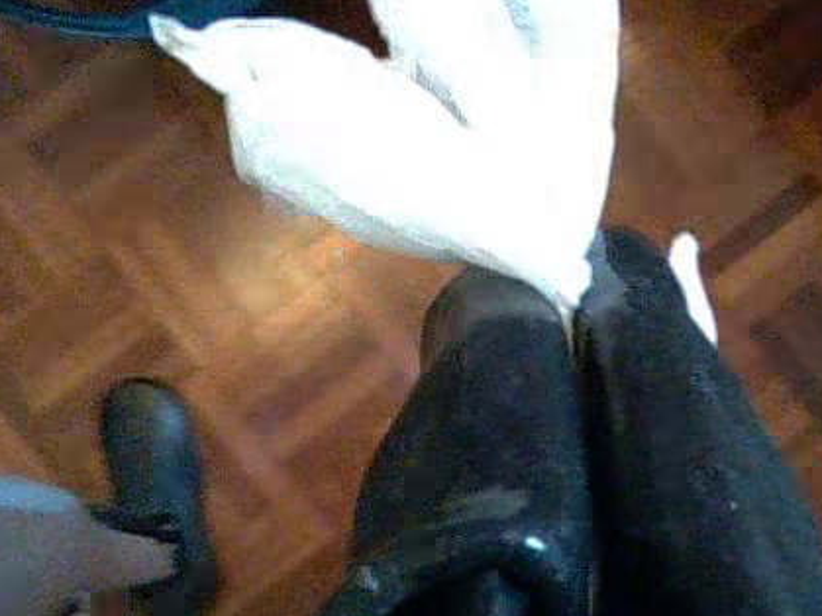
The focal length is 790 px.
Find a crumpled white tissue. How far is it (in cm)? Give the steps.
Position in the image: (454, 124)
Opposite edges: (218, 93), (615, 93)
Apparent span = 615 − 218 = 397 px
Actual span ≈ 4.3 cm
Distance = focal length × actual span / apparent span = 790 × 4.3 / 397 = 8.6 cm
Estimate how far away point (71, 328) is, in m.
0.646
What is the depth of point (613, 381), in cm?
6.3
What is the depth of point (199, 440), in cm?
66.2
